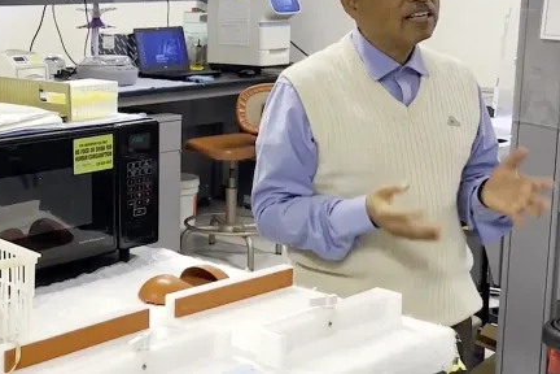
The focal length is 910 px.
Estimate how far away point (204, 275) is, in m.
1.563
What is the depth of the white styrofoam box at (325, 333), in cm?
122.6
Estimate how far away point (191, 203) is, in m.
4.625
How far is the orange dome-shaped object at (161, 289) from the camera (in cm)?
153.1
